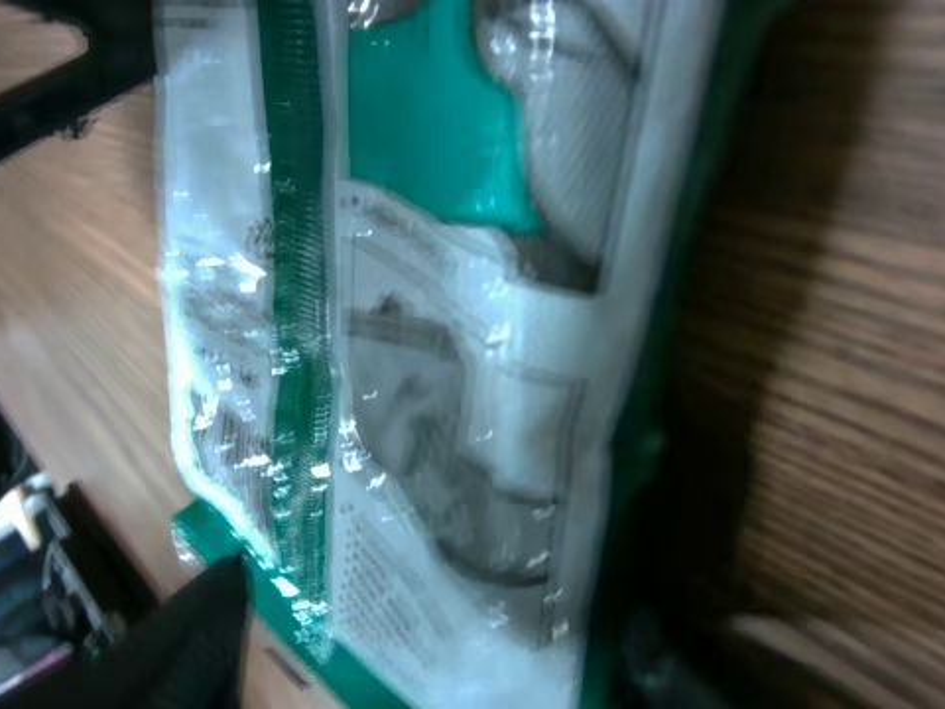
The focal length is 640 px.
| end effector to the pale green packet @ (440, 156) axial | 0.5in. |
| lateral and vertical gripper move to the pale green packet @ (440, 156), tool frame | Right by 0.1in, then up by 2.4in. |
